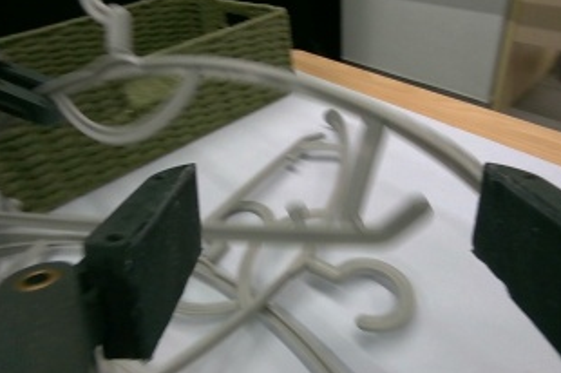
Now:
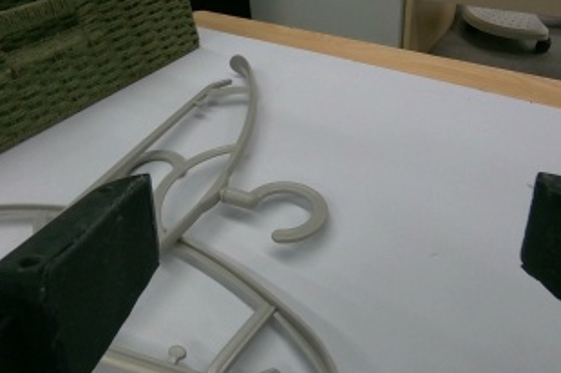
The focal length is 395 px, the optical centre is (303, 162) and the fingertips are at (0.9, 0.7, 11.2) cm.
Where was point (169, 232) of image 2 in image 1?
[257, 297]
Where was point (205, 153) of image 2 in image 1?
[295, 212]
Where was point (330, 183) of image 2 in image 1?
[418, 267]
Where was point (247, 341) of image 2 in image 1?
out of view
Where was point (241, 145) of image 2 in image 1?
[330, 211]
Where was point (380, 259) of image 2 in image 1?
[469, 369]
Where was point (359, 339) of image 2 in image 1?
out of view
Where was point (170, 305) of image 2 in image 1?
out of view
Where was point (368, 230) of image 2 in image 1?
[456, 331]
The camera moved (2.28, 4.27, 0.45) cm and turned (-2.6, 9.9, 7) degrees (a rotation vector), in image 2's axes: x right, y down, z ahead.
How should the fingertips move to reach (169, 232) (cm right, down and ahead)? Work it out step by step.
In image 1: (257, 297)
Lens distortion: small
Corrected for the turn = (257, 297) rotated by (2.6, -9.9, -7) degrees = (203, 290)
Shift in y = 290 - 232 = 58 px
Pixels from centre = 290 - 162 = 128 px
Depth = (focal length * move down - pixels from centre * move ahead) / shift = (395 * 4.27 - 128 * 0.45) / 58 = (1686.65 - 57.6) / 58 = 1629.05 / 58 = 28.1 cm
Right of the camera = (x - centre x) * depth / focal length = (169 - 303) * 28.1 / 395 = -9.5 cm
Down from the camera = (y - centre y) * depth / focal length = (232 - 162) * 28.1 / 395 = 5.0 cm
Offset = (right, down, depth) - fingertips = (-9.5, 5.0, 28.1) - (0.9, 0.7, 11.2) = (-10.4, 4.3, 16.9) cm
Between the fingers? no
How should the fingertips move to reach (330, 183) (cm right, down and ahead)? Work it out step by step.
In image 1: (418, 267)
Lens distortion: small
Corrected for the turn = (418, 267) rotated by (2.6, -9.9, -7) degrees = (356, 235)
Shift in y = 235 - 183 = 52 px
Pixels from centre = 235 - 162 = 73 px
Depth = (focal length * move down - pixels from centre * move ahead) / shift = (395 * 4.27 - 73 * 0.45) / 52 = (1686.65 - 32.85) / 52 = 1653.8 / 52 = 31.8 cm
Right of the camera = (x - centre x) * depth / focal length = (330 - 303) * 31.8 / 395 = 2.2 cm
Down from the camera = (y - centre y) * depth / focal length = (183 - 162) * 31.8 / 395 = 1.7 cm
Offset = (right, down, depth) - fingertips = (2.2, 1.7, 31.8) - (0.9, 0.7, 11.2) = (1.3, 1.0, 20.6) cm
Between the fingers? no
